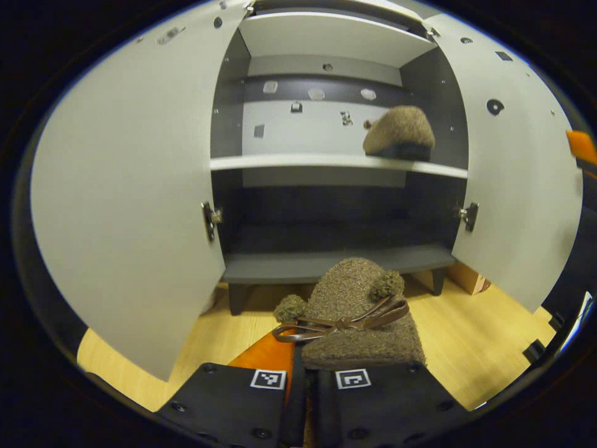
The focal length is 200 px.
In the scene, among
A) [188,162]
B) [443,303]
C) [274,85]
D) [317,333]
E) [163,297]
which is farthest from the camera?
[274,85]

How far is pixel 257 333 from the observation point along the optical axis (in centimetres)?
30.1

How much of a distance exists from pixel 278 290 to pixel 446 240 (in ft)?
1.352

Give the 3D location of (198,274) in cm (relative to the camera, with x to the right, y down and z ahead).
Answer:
(-12.1, 6.7, 21.2)

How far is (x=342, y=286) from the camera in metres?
0.149

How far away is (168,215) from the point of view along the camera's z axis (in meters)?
0.162

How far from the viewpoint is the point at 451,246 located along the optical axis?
1.125 feet

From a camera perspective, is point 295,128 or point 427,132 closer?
point 427,132

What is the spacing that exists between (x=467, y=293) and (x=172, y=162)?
627 mm

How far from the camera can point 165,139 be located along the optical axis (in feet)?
0.463

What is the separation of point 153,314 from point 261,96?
0.614 meters

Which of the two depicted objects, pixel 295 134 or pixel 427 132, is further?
pixel 295 134

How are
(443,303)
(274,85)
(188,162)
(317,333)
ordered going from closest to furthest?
(317,333)
(188,162)
(443,303)
(274,85)

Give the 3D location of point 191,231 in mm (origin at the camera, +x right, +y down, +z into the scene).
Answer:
(-123, 9, 206)

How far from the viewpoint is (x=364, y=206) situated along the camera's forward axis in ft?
1.723

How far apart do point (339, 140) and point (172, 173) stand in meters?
0.503

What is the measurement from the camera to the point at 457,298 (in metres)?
0.325

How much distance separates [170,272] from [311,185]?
1.351ft

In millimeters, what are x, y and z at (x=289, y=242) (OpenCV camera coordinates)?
(-18, 43, 398)

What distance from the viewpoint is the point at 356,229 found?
1.522 ft

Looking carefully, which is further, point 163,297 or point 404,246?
point 404,246

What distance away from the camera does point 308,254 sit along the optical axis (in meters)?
0.350

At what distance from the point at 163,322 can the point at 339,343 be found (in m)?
0.155
